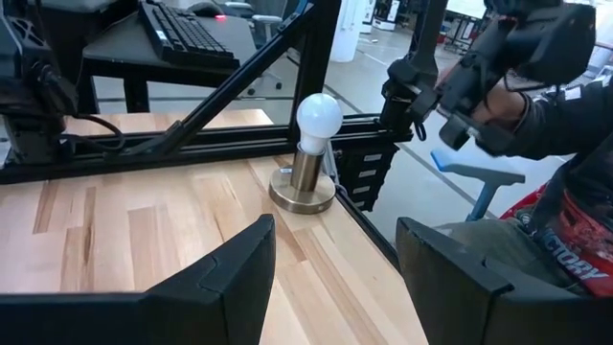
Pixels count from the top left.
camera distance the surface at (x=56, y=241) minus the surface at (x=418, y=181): -179 cm
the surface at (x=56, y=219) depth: 34 cm
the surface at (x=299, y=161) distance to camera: 42 cm
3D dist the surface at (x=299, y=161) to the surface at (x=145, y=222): 20 cm
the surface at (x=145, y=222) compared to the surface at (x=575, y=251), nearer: the surface at (x=145, y=222)
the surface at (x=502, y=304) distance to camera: 6 cm
